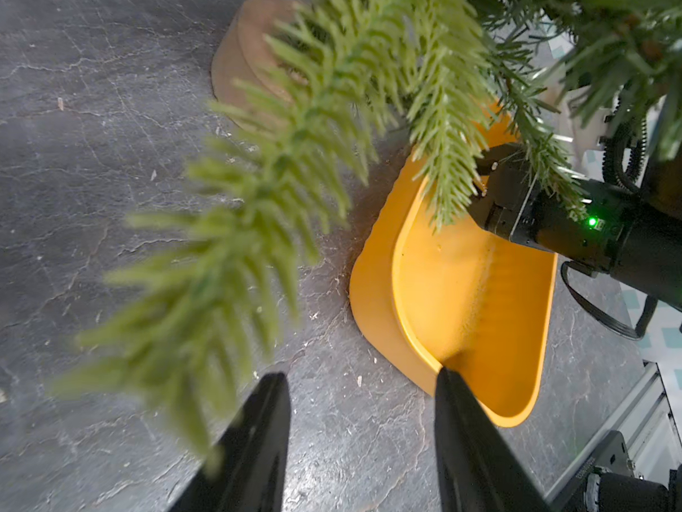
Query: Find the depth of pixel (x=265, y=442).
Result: about 0.081m
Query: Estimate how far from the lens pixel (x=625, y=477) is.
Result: about 0.395m
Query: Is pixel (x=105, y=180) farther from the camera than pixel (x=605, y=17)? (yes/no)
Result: yes
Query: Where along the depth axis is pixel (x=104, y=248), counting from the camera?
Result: about 0.197m
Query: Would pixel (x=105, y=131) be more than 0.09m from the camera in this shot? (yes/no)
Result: yes
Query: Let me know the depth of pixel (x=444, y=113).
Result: about 0.094m
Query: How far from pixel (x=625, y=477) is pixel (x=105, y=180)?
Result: about 0.518m
